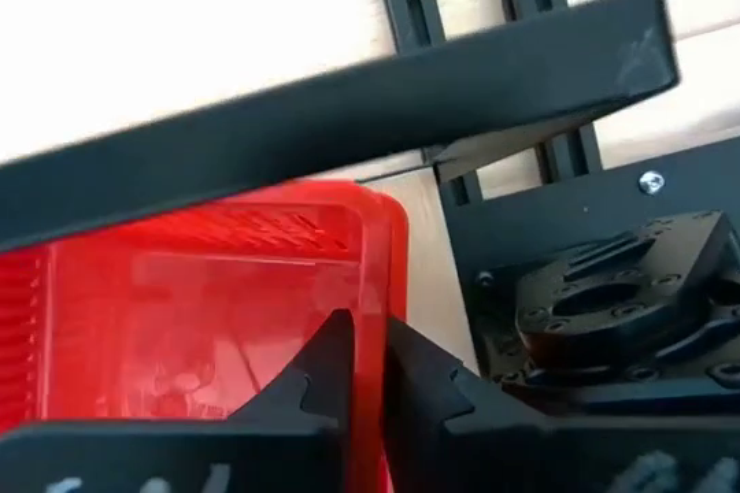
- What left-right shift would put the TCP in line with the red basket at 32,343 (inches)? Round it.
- Left by 5 inches.
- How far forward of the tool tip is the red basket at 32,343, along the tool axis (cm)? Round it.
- 6 centimetres.
